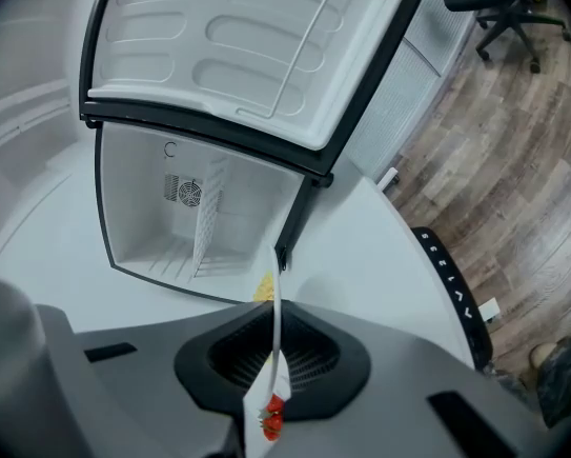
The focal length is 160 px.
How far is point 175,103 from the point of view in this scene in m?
0.142

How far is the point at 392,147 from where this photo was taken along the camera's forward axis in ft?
3.030

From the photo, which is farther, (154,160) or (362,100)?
(154,160)

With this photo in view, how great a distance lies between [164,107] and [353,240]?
303 millimetres

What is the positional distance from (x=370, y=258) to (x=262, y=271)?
11.08 inches

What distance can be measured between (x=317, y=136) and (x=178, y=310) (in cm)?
66.4

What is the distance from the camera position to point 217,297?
405 mm

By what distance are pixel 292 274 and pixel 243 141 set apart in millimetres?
269

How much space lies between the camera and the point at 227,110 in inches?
5.25

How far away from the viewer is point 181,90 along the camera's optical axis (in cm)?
13.8

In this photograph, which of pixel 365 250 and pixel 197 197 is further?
pixel 197 197

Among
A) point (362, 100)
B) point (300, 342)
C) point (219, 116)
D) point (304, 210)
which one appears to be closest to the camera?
point (300, 342)

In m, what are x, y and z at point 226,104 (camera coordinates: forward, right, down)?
(0.159, -0.072, -0.154)

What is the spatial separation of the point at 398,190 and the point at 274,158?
1.052 metres

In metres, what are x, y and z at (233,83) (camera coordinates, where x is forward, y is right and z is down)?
(0.148, -0.062, -0.178)

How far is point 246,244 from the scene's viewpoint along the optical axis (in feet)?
1.896

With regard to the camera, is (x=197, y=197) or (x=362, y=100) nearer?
(x=362, y=100)

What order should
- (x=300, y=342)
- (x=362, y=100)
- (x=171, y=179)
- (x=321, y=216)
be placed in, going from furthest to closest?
(x=171, y=179)
(x=321, y=216)
(x=362, y=100)
(x=300, y=342)

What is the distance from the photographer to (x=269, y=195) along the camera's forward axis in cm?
50.0

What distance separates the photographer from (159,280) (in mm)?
357

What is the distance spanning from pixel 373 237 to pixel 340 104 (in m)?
0.146

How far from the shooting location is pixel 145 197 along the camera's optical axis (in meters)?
0.388

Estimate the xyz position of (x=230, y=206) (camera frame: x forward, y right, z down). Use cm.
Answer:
(50.4, -18.0, -7.3)
